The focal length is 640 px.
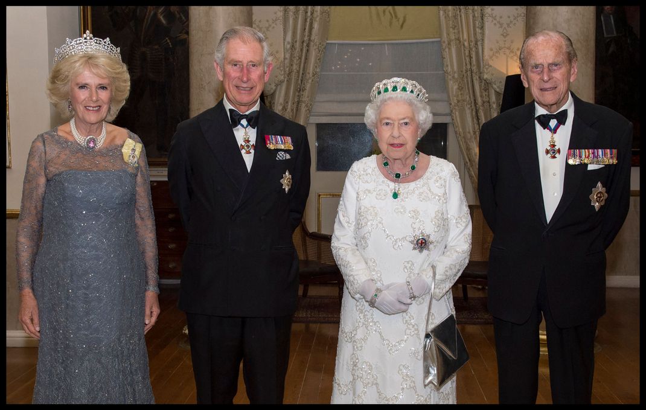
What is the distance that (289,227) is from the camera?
8.88ft

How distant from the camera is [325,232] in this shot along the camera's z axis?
26.0ft

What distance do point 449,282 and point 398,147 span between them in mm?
581

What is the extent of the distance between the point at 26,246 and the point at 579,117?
2280 mm

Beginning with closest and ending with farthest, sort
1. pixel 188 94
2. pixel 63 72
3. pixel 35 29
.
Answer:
pixel 63 72, pixel 35 29, pixel 188 94

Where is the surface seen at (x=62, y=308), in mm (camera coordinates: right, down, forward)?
(-1009, 402, 2475)

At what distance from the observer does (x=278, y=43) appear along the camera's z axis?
7.39 metres

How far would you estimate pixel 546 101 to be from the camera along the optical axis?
261 centimetres

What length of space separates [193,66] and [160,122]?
200cm

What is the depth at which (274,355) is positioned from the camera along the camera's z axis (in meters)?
2.62

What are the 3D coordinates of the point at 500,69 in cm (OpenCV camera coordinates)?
(202, -155, 727)

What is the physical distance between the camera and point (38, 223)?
250 cm

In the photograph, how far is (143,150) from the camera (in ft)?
8.73

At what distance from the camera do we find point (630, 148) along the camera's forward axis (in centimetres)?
263

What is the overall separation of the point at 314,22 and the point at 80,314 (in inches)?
220

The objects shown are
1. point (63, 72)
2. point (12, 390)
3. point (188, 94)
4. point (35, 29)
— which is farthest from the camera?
point (188, 94)

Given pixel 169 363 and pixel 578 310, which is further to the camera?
pixel 169 363

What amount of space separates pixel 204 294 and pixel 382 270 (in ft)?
2.41

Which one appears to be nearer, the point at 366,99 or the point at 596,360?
the point at 596,360

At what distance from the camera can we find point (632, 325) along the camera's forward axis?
567 centimetres

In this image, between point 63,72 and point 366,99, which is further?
point 366,99

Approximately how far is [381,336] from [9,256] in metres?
3.57

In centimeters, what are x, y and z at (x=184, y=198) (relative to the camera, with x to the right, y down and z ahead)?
(-58, -3, 269)
